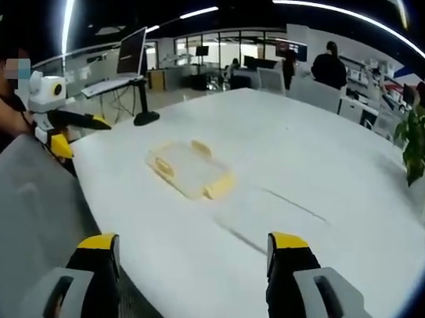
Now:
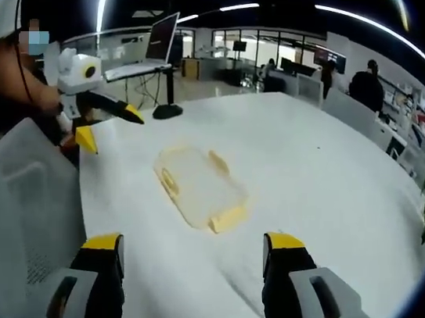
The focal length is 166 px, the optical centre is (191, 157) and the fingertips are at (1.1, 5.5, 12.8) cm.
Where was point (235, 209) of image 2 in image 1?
[223, 180]
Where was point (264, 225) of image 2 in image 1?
[252, 188]
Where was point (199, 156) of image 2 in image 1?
[184, 148]
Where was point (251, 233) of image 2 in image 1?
[242, 195]
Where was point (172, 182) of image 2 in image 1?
[167, 166]
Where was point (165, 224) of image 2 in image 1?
[166, 200]
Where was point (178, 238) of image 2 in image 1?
[180, 209]
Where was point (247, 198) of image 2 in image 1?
[232, 171]
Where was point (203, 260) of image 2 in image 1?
[205, 221]
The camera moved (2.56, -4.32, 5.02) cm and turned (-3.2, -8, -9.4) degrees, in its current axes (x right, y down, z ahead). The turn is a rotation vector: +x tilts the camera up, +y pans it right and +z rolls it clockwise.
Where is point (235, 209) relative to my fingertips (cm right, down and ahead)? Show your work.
In image 1: (223, 180)
Lens distortion: too large to triangulate
Depth: about 24.5 cm
Right of the camera: about 6.9 cm
Down from the camera: about 8.2 cm
Offset = (right, down, depth) - fingertips = (6.9, 8.2, 24.5) - (1.1, 5.5, 12.8) = (5.8, 2.7, 11.7) cm
Between the fingers? no
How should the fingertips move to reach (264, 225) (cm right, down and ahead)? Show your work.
In image 1: (252, 188)
Lens distortion: too large to triangulate
Depth: about 21.8 cm
Right of the camera: about 11.0 cm
Down from the camera: about 10.3 cm
Offset = (right, down, depth) - fingertips = (11.0, 10.3, 21.8) - (1.1, 5.5, 12.8) = (9.9, 4.8, 9.0) cm
Between the fingers? no
